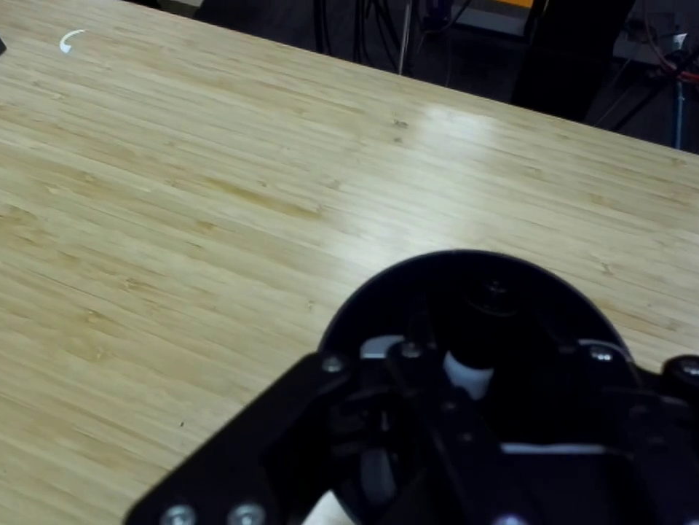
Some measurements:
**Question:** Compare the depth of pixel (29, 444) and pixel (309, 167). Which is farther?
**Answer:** Pixel (309, 167)

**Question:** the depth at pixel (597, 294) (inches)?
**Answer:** 11.2 in

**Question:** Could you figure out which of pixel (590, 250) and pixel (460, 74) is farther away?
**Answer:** Pixel (460, 74)

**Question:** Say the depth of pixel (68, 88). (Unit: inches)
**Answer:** 14.8 in

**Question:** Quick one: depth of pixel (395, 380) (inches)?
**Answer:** 4.5 in

